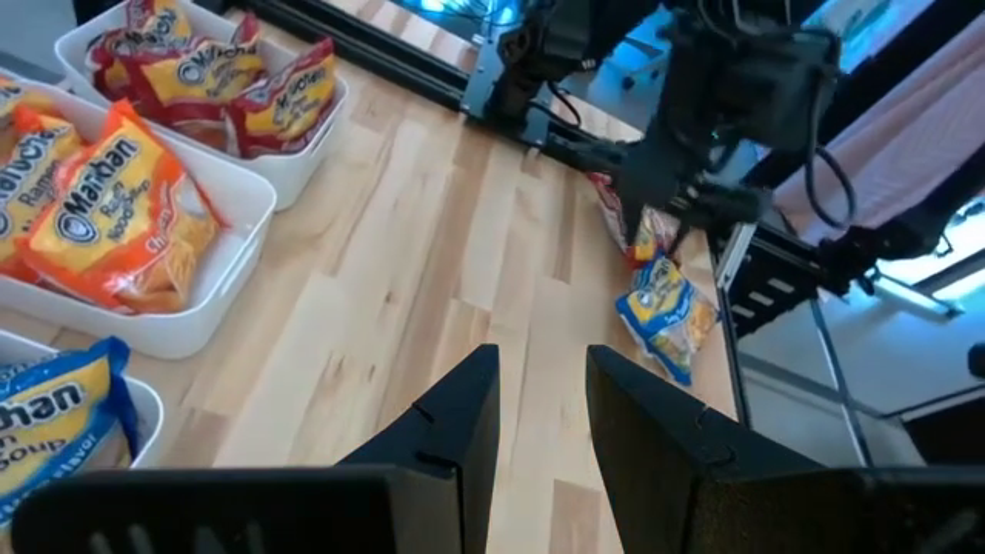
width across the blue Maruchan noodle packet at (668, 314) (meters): 0.104
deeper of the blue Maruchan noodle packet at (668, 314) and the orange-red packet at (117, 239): blue Maruchan noodle packet
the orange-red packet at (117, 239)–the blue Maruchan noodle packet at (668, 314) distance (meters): 0.503
